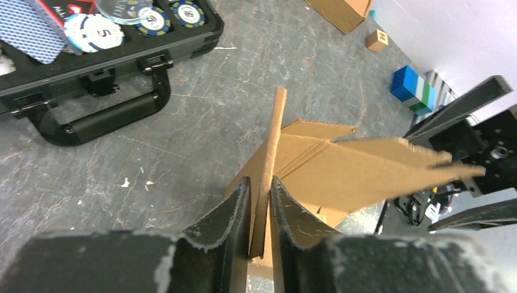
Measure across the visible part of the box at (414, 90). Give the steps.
Actual size ≈ 7.0 cm
Edges: (403, 103), (424, 80)
Size in pixels = √((424 - 403)² + (103 - 80)²) = 31 px
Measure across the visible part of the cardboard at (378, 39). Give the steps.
Actual size ≈ 4.7 cm
Edges: (368, 48), (386, 33)
Size in pixels = √((386 - 368)² + (48 - 33)²) = 23 px
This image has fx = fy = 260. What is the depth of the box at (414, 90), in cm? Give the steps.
Distance = focal length · actual size / size in pixels = 260 · 7.0 / 31 = 58.7 cm
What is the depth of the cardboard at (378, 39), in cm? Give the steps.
Distance = focal length · actual size / size in pixels = 260 · 4.7 / 23 = 53.1 cm
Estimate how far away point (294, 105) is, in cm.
43.4
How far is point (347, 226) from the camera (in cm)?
42.1
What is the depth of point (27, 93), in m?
0.229
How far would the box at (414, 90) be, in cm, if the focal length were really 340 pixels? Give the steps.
Distance = focal length · actual size / size in pixels = 340 · 7.0 / 31 = 76.8 cm
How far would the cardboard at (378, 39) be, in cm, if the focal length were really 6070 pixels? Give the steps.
Distance = focal length · actual size / size in pixels = 6070 · 4.7 / 23 = 1240.4 cm
